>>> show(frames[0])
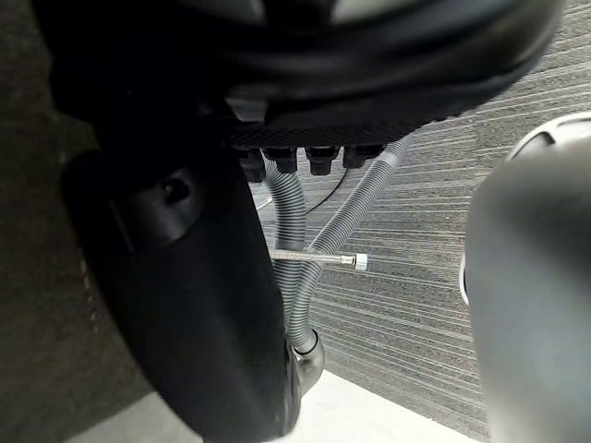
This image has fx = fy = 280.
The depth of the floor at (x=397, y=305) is 72 cm.
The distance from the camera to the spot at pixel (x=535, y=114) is 48 cm.
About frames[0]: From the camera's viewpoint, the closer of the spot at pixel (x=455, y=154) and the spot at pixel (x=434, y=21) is the spot at pixel (x=434, y=21).
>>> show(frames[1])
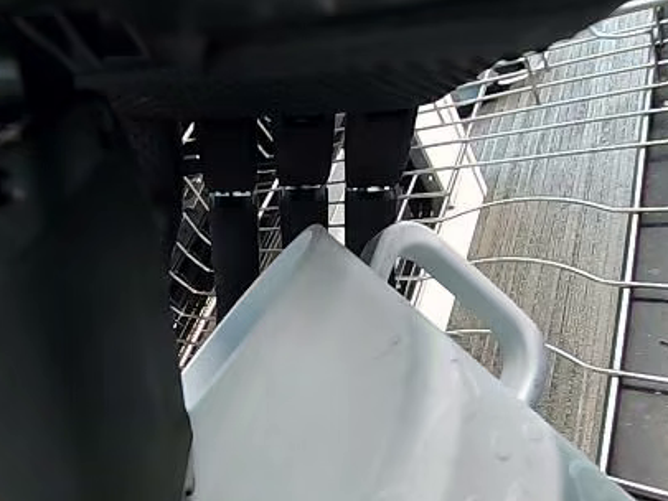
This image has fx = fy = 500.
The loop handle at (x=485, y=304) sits 15 cm from the camera.
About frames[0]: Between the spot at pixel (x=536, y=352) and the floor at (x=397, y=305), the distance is 66 cm.
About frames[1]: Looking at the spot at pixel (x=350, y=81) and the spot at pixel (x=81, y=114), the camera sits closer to the spot at pixel (x=81, y=114).
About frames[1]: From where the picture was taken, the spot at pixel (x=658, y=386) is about 21 cm away.
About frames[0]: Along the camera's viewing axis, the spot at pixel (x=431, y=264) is 65 cm out.
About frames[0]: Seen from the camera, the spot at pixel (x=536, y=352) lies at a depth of 11 cm.
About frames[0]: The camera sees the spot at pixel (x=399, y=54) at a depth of 5 cm.
